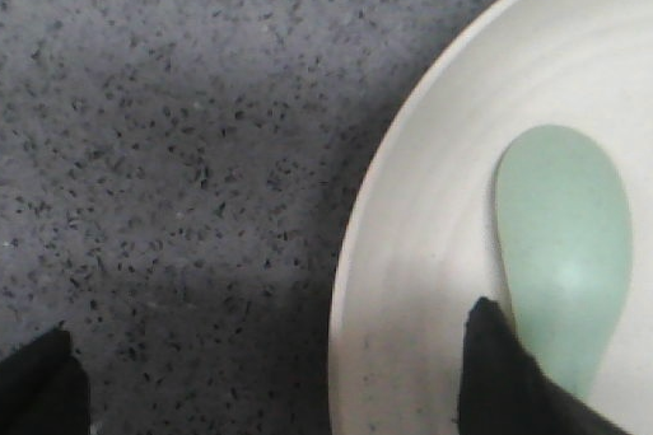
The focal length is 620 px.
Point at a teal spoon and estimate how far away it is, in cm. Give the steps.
Location: (560, 200)
Edge pixels: (504, 266), (630, 257)
Size in the image = sqrt((630 - 504)^2 + (266 - 257)^2) = 126 px
Actual size ≈ 3.2 cm
Distance from the camera = focal length * actual size / size in the image = 620 * 3.2 / 126 = 15.7 cm
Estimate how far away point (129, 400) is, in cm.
16.5
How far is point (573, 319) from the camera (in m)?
0.160
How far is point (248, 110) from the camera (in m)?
0.175
